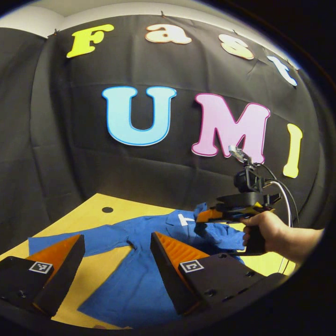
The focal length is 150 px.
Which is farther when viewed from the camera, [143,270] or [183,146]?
[183,146]

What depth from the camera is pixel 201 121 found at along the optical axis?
0.605 metres

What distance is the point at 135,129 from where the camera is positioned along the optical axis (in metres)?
0.631

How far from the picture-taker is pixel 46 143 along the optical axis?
61.2 cm

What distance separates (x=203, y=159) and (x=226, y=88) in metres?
0.384

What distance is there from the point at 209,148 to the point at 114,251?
0.567m

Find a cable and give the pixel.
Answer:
(287, 204)

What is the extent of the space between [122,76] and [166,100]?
0.800ft

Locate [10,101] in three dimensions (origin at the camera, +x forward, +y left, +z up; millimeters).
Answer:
(366, 755, 436)

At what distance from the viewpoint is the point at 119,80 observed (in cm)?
55.5

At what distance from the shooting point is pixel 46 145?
2.027 feet

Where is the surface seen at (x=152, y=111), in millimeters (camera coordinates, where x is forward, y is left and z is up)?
(601, 50, 275)

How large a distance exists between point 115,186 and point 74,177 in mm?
268

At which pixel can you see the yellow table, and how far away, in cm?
(93, 220), 50.2 cm

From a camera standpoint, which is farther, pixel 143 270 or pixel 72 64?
pixel 72 64

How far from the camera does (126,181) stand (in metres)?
0.717

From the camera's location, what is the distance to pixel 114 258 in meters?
0.315

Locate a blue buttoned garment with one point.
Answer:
(140, 285)

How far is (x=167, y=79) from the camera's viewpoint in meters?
0.551
